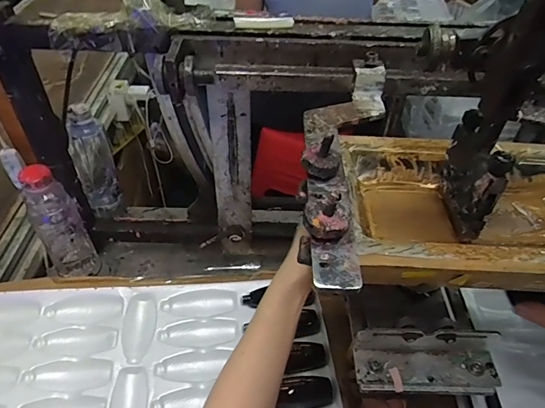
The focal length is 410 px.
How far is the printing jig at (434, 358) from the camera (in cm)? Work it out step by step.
Endpoints: (353, 361), (494, 364)
Real span ≈ 13.6 cm
Span in the image = sqrt((494 - 353)^2 + (364 - 361)^2) = 141 px
Distance from the camera = focal length * real span / span in the image = 410 * 13.6 / 141 = 39.5 cm
